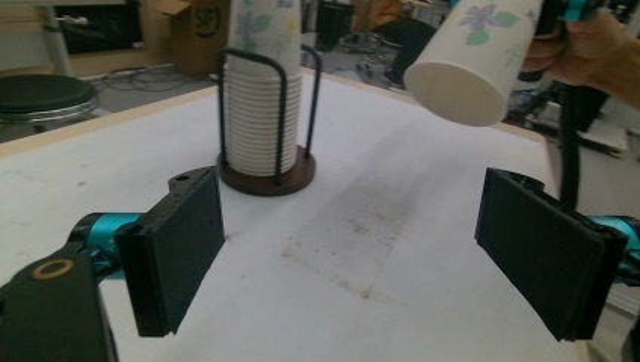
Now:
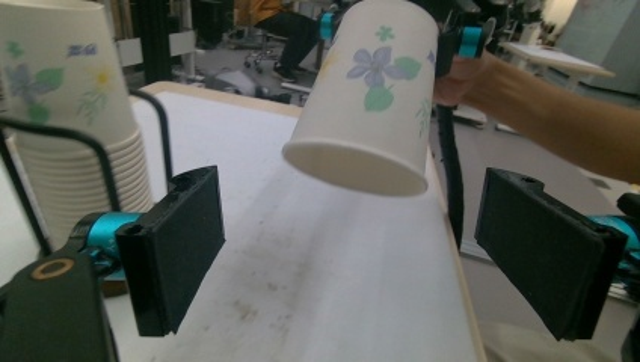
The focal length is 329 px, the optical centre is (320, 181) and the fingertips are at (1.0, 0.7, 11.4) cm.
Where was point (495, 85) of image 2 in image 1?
[630, 66]
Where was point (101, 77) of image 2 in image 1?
[291, 25]
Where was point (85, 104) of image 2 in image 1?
[278, 43]
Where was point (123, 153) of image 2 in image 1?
[294, 84]
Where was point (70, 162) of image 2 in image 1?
[262, 85]
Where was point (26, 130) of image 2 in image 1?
[241, 56]
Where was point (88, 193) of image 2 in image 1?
[266, 111]
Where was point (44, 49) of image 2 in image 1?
[264, 1]
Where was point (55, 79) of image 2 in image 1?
[265, 23]
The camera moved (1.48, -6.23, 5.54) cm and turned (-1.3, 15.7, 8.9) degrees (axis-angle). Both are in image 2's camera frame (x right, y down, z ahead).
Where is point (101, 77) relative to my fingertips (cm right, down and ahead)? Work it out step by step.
Match in image 1: (291, 25)
Lens distortion: small
Without the rotation = (291, 25) rotated by (1.3, -15.7, -8.9) degrees = (167, 18)
Parallax in x = 167 - 101 = 66 px
Pixels from centre = 167 - 320 = -153 px
Depth = (focal length * move right - pixels from centre * move ahead) / parallax = (329 * 1.48 - (-153) * 5.54) / 66 = (486.92 - (-847.62)) / 66 = 1334.54 / 66 = 20.2 cm
Right of the camera: about -13.6 cm
Down from the camera: about -6.5 cm
Offset = (right, down, depth) - fingertips = (-13.6, -6.5, 20.2) - (1.0, 0.7, 11.4) = (-14.6, -7.2, 8.8) cm
Would closing now pinch that exact spot? no
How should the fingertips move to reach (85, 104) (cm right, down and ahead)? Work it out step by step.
Match in image 1: (278, 43)
Lens distortion: small
Without the rotation = (278, 43) rotated by (1.3, -15.7, -8.9) degrees = (155, 38)
Parallax in x = 155 - 85 = 70 px
Pixels from centre = 155 - 320 = -165 px
Depth = (focal length * move right - pixels from centre * move ahead) / parallax = (329 * 1.48 - (-165) * 5.54) / 70 = (486.92 - (-914.1)) / 70 = 1401.02 / 70 = 20.0 cm
Right of the camera: about -14.5 cm
Down from the camera: about -4.7 cm
Offset = (right, down, depth) - fingertips = (-14.5, -4.7, 20.0) - (1.0, 0.7, 11.4) = (-15.5, -5.4, 8.6) cm
Would closing now pinch that exact spot? no
